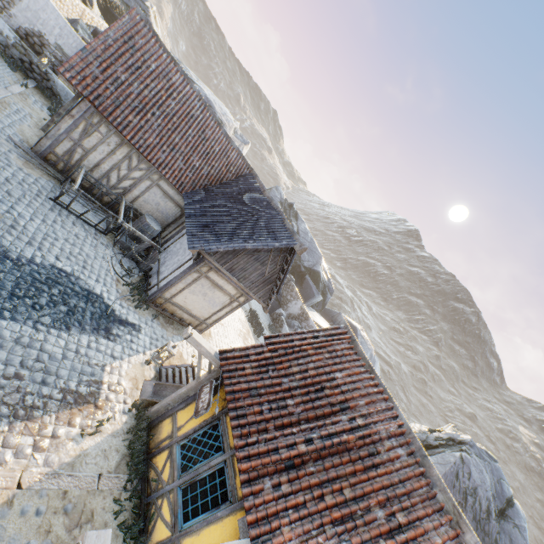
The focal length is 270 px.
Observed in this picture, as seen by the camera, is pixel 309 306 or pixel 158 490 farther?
pixel 309 306

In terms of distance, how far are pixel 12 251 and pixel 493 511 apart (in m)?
17.4

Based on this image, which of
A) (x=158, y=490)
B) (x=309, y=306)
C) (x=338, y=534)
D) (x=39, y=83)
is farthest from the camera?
(x=309, y=306)

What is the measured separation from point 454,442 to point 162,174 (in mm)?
16323

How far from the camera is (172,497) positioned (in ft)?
19.1

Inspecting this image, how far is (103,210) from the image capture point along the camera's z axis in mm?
11203

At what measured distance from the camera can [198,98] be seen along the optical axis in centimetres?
1241

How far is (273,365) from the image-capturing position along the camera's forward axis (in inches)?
267

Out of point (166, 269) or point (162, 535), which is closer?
point (162, 535)

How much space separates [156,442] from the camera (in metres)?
6.83

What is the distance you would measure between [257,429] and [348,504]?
2.07 m

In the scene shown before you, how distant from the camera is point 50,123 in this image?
36.2 ft

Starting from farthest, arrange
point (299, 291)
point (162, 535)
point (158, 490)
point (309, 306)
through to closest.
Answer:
point (309, 306) > point (299, 291) > point (158, 490) > point (162, 535)

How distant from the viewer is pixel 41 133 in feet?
35.9

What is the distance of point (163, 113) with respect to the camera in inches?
439

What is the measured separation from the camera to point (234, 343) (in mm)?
14633

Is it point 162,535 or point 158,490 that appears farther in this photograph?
point 158,490

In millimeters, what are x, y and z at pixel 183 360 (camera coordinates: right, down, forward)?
(-3335, 3335, 10211)

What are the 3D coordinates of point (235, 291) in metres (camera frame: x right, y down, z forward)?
(-1.53, 0.83, 11.23)

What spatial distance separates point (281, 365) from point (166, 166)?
30.9ft

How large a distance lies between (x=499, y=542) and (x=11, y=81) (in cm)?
2569

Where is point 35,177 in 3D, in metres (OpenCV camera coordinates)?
(-8.04, -3.22, 9.24)

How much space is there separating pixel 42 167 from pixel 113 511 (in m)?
10.8
